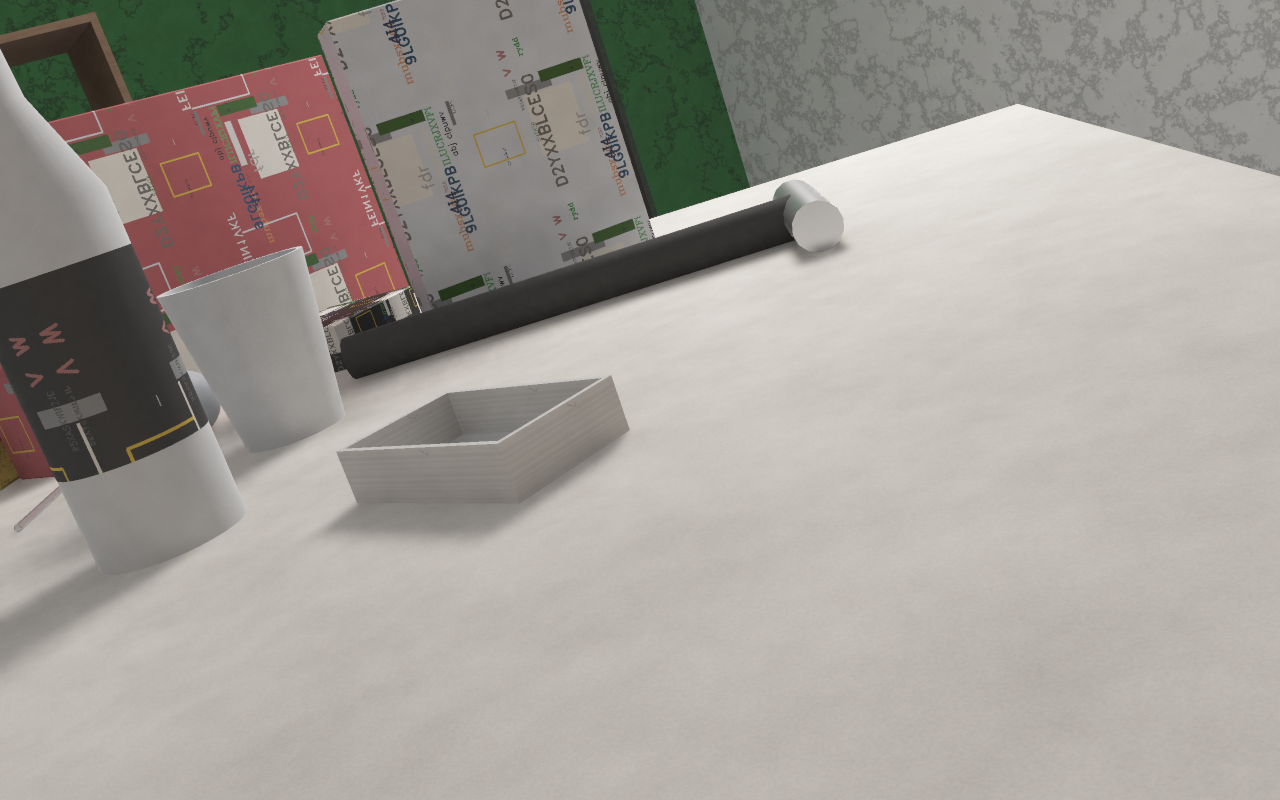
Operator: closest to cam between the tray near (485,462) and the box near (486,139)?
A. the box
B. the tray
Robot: B
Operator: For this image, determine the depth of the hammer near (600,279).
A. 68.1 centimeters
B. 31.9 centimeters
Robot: A
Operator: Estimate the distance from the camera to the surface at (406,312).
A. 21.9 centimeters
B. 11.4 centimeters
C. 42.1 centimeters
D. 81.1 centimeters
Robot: D
